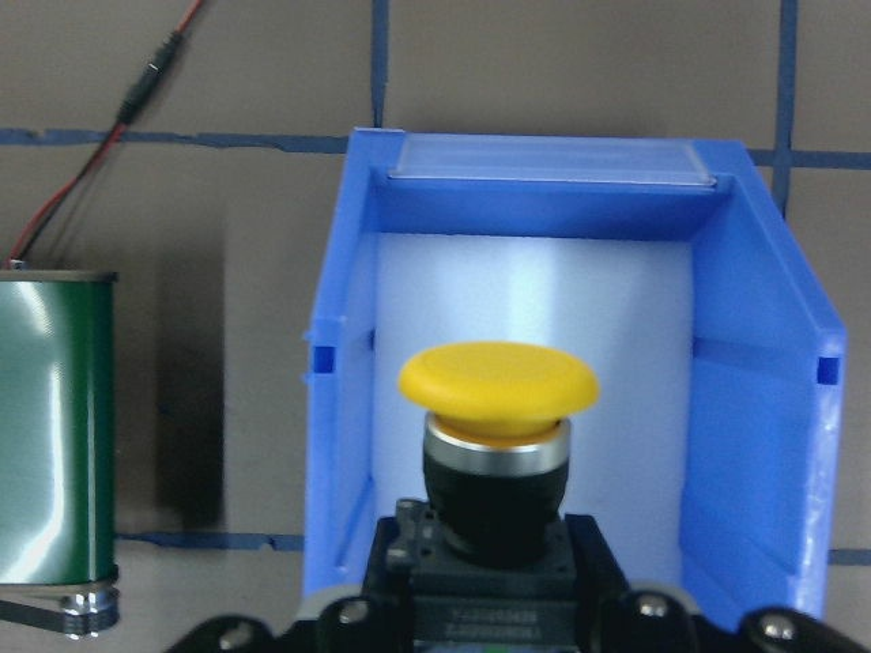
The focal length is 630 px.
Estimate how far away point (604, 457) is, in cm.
34.8
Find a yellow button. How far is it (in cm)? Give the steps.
Pixel: (487, 391)
Edge pixels: (400, 387), (597, 393)
Apparent span = √((597 − 400)² + (393 − 387)²) = 197 px
Actual span ≈ 4.4 cm
Depth = focal length × actual span ÷ apparent span = 630 × 4.4 ÷ 197 = 14.1 cm
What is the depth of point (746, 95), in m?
0.365
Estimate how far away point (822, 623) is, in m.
0.104
